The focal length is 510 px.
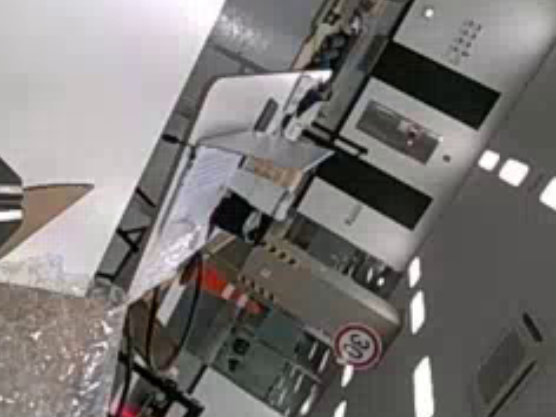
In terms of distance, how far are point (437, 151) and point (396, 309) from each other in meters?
3.097

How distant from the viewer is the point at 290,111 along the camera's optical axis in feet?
5.625

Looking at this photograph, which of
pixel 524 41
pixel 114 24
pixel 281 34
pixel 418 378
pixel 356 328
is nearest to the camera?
pixel 114 24

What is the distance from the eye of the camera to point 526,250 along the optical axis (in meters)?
5.270

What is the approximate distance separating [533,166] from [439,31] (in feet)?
12.875

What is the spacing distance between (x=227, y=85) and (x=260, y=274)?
7.577 meters

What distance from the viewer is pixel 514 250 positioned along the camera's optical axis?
5538 millimetres

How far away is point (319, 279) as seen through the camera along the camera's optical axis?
8.339 meters

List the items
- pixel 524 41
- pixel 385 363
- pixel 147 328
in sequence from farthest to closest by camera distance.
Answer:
1. pixel 524 41
2. pixel 385 363
3. pixel 147 328

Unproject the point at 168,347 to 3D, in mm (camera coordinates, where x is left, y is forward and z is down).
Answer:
(486, 2216, 613)

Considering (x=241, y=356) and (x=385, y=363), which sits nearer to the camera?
(x=385, y=363)

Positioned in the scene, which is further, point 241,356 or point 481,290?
point 241,356

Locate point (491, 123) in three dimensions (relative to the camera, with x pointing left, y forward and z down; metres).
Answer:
(-3.857, 9.694, -1.557)

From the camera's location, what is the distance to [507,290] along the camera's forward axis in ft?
16.665

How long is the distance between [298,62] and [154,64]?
162.99 inches

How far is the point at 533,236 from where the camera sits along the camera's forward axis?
5.316m

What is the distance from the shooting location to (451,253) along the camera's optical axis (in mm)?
7912

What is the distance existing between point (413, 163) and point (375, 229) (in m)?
1.484

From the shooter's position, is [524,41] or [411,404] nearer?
[411,404]

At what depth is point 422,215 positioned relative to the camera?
33.680 feet

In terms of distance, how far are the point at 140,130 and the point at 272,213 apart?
96.6 centimetres

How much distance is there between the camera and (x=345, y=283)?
8.593 meters

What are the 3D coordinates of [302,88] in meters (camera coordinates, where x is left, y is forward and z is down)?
(-0.078, 1.718, -0.403)
